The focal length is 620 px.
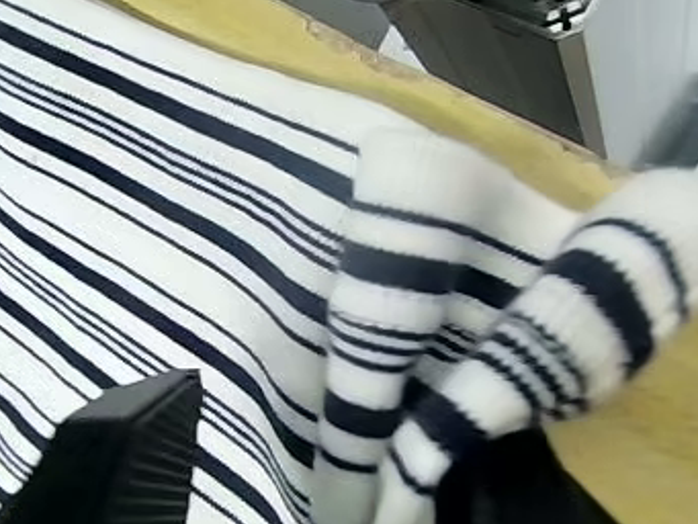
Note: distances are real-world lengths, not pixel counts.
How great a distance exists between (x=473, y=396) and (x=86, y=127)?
0.421ft

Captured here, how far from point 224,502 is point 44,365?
6.5cm

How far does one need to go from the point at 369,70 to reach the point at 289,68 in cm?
1.8

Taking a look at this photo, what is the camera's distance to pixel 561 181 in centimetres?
9.7

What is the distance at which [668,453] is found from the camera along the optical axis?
0.314 feet

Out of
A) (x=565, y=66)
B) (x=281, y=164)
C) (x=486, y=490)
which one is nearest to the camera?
(x=486, y=490)

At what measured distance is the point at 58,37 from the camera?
0.532 ft

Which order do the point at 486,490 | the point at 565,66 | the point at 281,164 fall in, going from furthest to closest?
1. the point at 565,66
2. the point at 281,164
3. the point at 486,490

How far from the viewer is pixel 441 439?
0.209 ft

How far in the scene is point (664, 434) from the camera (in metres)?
0.10

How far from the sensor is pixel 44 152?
6.44 inches

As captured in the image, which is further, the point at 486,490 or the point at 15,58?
the point at 15,58

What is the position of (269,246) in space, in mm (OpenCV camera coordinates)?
(-17, -3, 129)

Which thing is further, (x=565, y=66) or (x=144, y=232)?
(x=565, y=66)

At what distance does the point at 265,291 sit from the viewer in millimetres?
128

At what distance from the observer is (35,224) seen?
16.3 cm

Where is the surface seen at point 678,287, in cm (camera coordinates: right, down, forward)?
(3.4, 0.3, 6.5)

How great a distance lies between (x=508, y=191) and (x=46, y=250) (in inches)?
4.79

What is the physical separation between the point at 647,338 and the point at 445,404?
0.02 metres

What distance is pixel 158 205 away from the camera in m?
0.14

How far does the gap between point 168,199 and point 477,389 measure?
0.10 meters

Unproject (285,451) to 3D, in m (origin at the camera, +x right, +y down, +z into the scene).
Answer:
(-0.013, 0.038, 0.121)

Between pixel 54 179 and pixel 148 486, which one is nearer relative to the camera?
pixel 148 486
